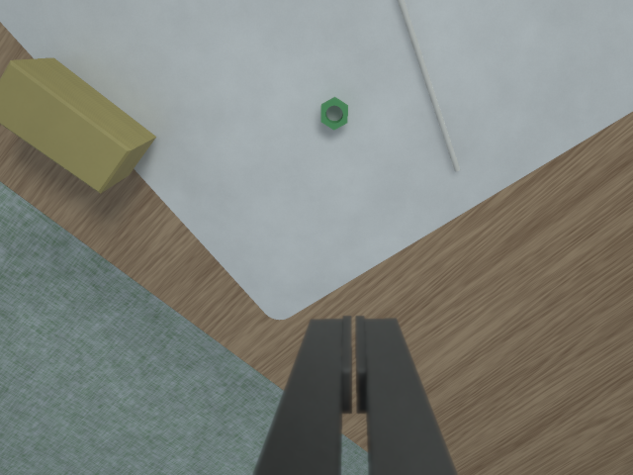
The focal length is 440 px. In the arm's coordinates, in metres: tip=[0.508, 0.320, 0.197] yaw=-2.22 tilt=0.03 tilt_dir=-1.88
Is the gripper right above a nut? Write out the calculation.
Nut: pixel (334, 123)
Where the gripper would land: (343, 125)
Gap right in the image ~ -0.007 m
Gap up in the image ~ 0.004 m
Image right, in the arm's axes = (cos(yaw), sin(yaw)) = (cos(-2.22), sin(-2.22)) = (-0.605, -0.797)
Image up, in the arm's axes = (-sin(yaw), cos(yaw)) = (0.797, -0.605)
Move = gap right * image right + gap up * image up = -0.007 * (-0.605, -0.797) + 0.004 * (0.797, -0.605) = (0.007, 0.003) m
Target = tip + move = (0.508, 0.320) + (0.007, 0.003) = (0.515, 0.323) m
Length of the move = sqrt(0.007**2 + 0.003**2) = 0.008 m
Lined up (within 0.02 m)? 0.008 < 0.02, so yes
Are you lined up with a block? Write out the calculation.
Block: pixel (68, 121)
Where the gripper would land: (343, 125)
Gap right in the image ~ -0.172 m
Gap up in the image ~ 0.012 m
Image right, in the arm's axes = (cos(yaw), sin(yaw)) = (cos(-2.22), sin(-2.22)) = (-0.605, -0.797)
Image up, in the arm's axes = (-sin(yaw), cos(yaw)) = (0.797, -0.605)
Move = gap right * image right + gap up * image up = -0.172 * (-0.605, -0.797) + 0.012 * (0.797, -0.605) = (0.114, 0.130) m
Target = tip + move = (0.508, 0.320) + (0.114, 0.130) = (0.622, 0.450) m
Length of the move = sqrt(0.114**2 + 0.130**2) = 0.173 m
Lined up (within 0.02 m)? 0.173 >= 0.02, so no
